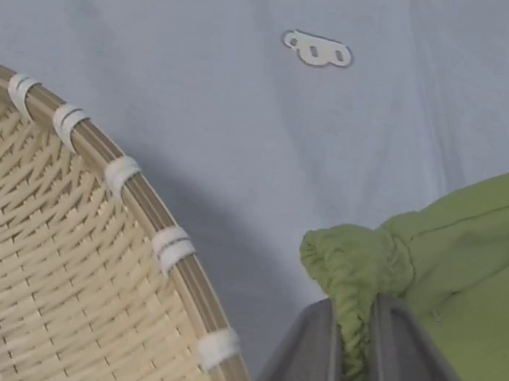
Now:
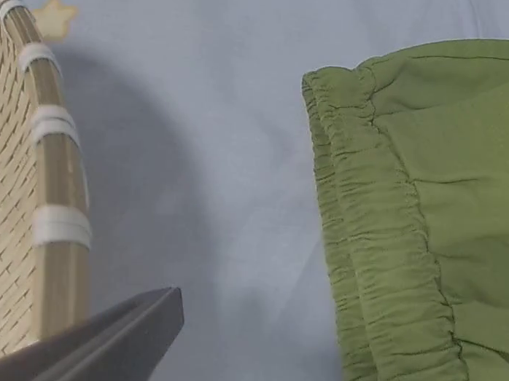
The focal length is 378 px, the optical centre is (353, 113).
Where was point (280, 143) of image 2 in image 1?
hidden
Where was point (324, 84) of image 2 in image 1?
moved
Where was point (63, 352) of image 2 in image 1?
on the gripper
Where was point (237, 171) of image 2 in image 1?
hidden
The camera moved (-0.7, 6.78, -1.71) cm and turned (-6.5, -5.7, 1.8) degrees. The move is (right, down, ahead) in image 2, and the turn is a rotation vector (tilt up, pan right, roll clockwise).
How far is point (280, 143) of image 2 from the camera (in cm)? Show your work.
In image 1: hidden, so can't triangulate
Estimated depth ≈ 16.7 cm
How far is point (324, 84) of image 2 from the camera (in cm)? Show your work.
In image 1: it moved, so can't triangulate
Estimated depth ≈ 16.6 cm
